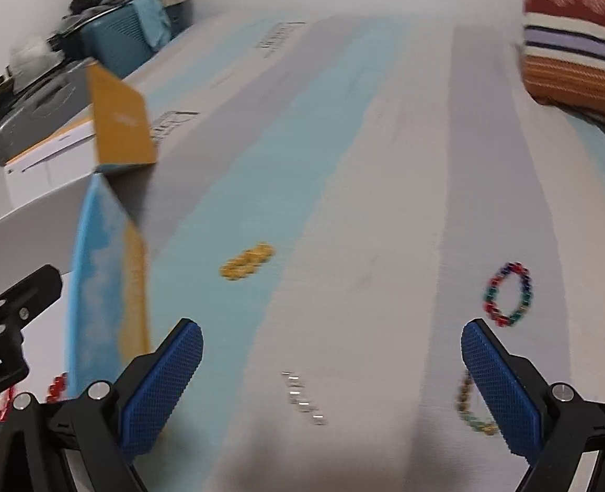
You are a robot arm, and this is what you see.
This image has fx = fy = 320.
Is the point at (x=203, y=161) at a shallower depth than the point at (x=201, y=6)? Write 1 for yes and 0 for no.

1

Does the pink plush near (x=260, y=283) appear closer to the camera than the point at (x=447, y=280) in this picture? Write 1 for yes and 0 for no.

no pink plush visible

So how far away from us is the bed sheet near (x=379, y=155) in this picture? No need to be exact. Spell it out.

four hundred thirty-six millimetres

